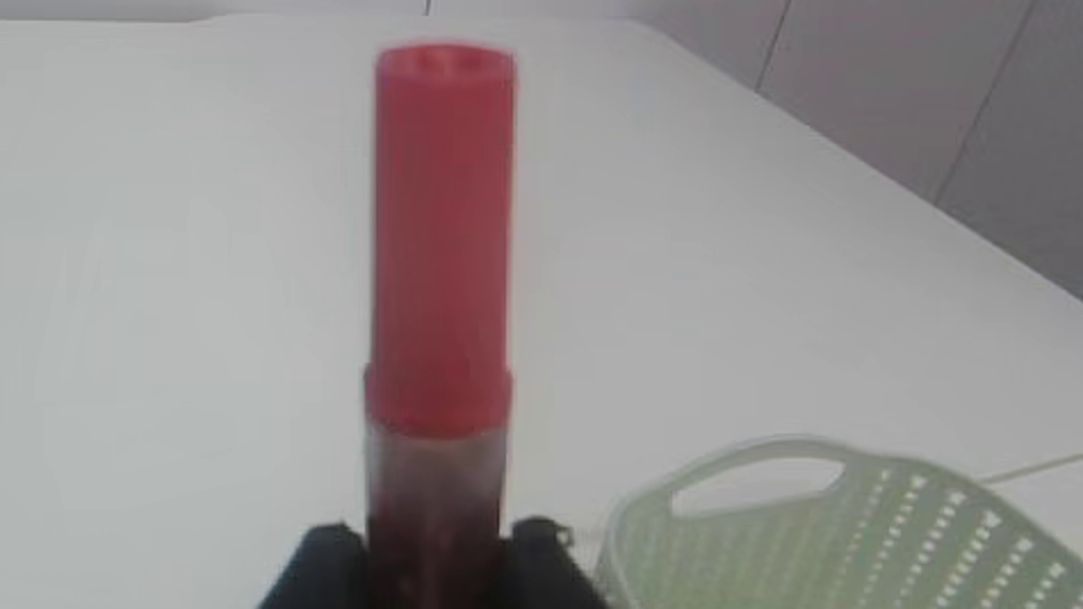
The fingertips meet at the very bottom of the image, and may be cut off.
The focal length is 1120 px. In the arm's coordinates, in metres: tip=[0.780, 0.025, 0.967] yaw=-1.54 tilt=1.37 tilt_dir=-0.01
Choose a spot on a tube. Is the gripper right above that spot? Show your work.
Tube: at (443, 254)
Going straight down, the gripper lands at: (430, 603)
Offset right in the picture ≈ -0.008 m
Offset up in the picture ≈ -0.002 m
Picture right, in the arm's axes = (cos(yaw), sin(yaw)) = (cos(-1.54), sin(-1.54)) = (0.031, -1.000)
Picture up, in the arm's axes = (-sin(yaw), cos(yaw)) = (1.000, 0.031)
Move = offset right × picture right + offset up × picture up = -0.008 × (0.031, -1.000) + (-0.002) × (1.000, 0.031) = (-0.002, 0.008) m
New position = tip + move = (0.780, 0.025) + (-0.002, 0.008) = (0.778, 0.033) m
Distance to move = √((-0.002)² + 0.008²) = 0.008 m
Lined up (within 0.02 m)? 0.008 < 0.02, so yes
